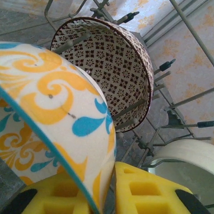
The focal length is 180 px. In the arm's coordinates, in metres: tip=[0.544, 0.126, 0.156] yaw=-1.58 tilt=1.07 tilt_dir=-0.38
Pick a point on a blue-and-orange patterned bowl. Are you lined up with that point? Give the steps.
Blue-and-orange patterned bowl: at (49, 101)
Spot straight below the gripper: (37, 186)
Gap right in the picture: about -0.042 m (measured in the arm's xy plane; from this camera angle, the point appears right of the landing spot)
Gap up in the picture: about 0.015 m
Picture right, in the arm's axes = (cos(yaw), sin(yaw)) = (cos(-1.58), sin(-1.58)) = (-0.009, -1.000)
Picture up, in the arm's axes = (-sin(yaw), cos(yaw)) = (1.000, -0.009)
Move = gap right * picture right + gap up * picture up = -0.042 * (-0.009, -1.000) + 0.015 * (1.000, -0.009) = (0.015, 0.042) m
Target = tip + move = (0.544, 0.126) + (0.015, 0.042) = (0.559, 0.168) m
Distance to move = sqrt(0.015^2 + 0.042^2) = 0.045 m
Lined up (within 0.02 m)? 0.045 >= 0.02, so no
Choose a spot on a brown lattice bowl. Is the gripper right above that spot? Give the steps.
Brown lattice bowl: at (112, 74)
Spot straight below the gripper: (37, 186)
Gap right in the picture: about 0.045 m
Gap up in the picture: about 0.118 m
Picture right, in the arm's axes = (cos(yaw), sin(yaw)) = (cos(-1.58), sin(-1.58)) = (-0.009, -1.000)
Picture up, in the arm's axes = (-sin(yaw), cos(yaw)) = (1.000, -0.009)
Move = gap right * picture right + gap up * picture up = 0.045 * (-0.009, -1.000) + 0.118 * (1.000, -0.009) = (0.118, -0.046) m
Target = tip + move = (0.544, 0.126) + (0.118, -0.046) = (0.662, 0.080) m
Distance to move = sqrt(0.118^2 + (-0.046)^2) = 0.127 m
Lined up (within 0.02 m)? 0.127 >= 0.02, so no
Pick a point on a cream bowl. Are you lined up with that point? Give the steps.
Cream bowl: at (202, 164)
Spot straight below the gripper: (37, 186)
Gap right in the picture: about 0.132 m
Gap up in the picture: about 0.018 m
Picture right, in the arm's axes = (cos(yaw), sin(yaw)) = (cos(-1.58), sin(-1.58)) = (-0.009, -1.000)
Picture up, in the arm's axes = (-sin(yaw), cos(yaw)) = (1.000, -0.009)
Move = gap right * picture right + gap up * picture up = 0.132 * (-0.009, -1.000) + 0.018 * (1.000, -0.009) = (0.017, -0.132) m
Target = tip + move = (0.544, 0.126) + (0.017, -0.132) = (0.561, -0.006) m
Distance to move = sqrt(0.017^2 + (-0.132)^2) = 0.133 m
Lined up (within 0.02 m)? 0.133 >= 0.02, so no
